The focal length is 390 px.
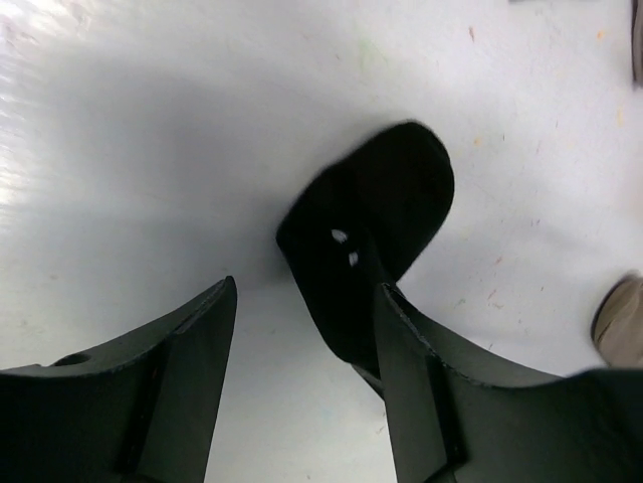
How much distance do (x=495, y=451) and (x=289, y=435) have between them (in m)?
0.207

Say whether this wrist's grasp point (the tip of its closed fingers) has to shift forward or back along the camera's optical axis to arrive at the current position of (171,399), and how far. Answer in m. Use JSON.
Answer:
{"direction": "back", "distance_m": 0.063}

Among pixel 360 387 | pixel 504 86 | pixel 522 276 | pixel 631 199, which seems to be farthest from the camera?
pixel 631 199

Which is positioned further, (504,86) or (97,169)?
(504,86)

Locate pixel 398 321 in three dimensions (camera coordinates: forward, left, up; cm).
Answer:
(10.3, -2.1, -2.0)

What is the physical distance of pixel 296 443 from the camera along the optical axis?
9.55 inches

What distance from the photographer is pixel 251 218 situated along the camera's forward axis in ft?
0.572

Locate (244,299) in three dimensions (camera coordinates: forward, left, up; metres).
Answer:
(0.188, 0.036, -0.026)

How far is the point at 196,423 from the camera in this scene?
10.4cm

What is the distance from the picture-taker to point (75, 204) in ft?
0.460

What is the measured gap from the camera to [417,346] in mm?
86

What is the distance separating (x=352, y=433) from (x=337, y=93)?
0.215 metres

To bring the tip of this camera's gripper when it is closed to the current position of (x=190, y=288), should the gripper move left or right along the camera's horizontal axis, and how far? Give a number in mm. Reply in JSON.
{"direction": "left", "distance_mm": 51}

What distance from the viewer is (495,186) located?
0.243 m

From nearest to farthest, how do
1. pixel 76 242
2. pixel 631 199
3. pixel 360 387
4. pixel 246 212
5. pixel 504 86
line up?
pixel 76 242 < pixel 246 212 < pixel 504 86 < pixel 360 387 < pixel 631 199

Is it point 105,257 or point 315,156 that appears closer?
point 105,257

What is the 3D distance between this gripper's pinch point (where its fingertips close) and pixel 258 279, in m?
0.044

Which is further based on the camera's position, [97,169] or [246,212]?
[246,212]

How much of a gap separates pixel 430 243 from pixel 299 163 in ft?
0.331

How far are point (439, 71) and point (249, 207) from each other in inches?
4.53

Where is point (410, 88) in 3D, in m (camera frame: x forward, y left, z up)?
(0.188, -0.043, 0.075)

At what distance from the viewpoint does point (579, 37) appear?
230mm

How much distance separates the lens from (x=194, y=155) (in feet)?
0.502

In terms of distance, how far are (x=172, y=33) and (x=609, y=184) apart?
1.075 feet

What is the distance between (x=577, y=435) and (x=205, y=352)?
0.094 meters

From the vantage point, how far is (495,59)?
0.207m

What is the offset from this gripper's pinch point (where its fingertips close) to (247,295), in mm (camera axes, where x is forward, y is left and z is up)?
(38, 29, -7)
